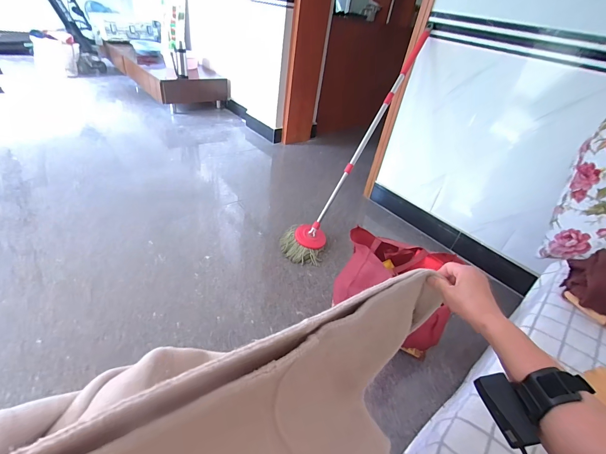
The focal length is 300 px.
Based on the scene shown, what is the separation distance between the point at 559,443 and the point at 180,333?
1.038 m

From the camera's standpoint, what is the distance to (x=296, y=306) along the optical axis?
1.234 metres

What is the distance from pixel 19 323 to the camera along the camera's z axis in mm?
1031

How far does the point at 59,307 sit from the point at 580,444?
141.9 cm

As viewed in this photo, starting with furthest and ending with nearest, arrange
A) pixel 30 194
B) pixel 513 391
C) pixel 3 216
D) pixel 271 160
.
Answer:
1. pixel 271 160
2. pixel 30 194
3. pixel 3 216
4. pixel 513 391

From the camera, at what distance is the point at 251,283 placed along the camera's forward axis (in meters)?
1.298

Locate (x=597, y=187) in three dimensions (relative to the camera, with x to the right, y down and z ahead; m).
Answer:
(1.082, -0.145, 1.106)

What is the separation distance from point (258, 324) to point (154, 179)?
124.2cm

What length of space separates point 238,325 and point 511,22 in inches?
66.61

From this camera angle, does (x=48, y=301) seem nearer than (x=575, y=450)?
No

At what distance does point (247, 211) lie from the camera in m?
1.814

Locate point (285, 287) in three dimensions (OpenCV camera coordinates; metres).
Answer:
(-0.076, 0.264, 1.302)

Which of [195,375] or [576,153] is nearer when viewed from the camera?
[195,375]

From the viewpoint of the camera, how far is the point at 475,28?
144.0 cm

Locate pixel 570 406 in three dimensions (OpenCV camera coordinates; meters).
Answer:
(0.269, 0.181, 0.303)

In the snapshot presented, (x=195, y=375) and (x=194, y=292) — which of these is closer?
(x=195, y=375)

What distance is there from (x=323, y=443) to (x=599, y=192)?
1347 mm

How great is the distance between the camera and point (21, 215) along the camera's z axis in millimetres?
1487

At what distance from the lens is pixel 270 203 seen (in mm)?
1930

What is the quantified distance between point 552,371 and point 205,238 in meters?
1.405

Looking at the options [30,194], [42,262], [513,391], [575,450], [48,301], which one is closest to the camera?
[575,450]

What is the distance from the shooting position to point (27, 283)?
3.807 ft

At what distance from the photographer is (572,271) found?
1.021 metres
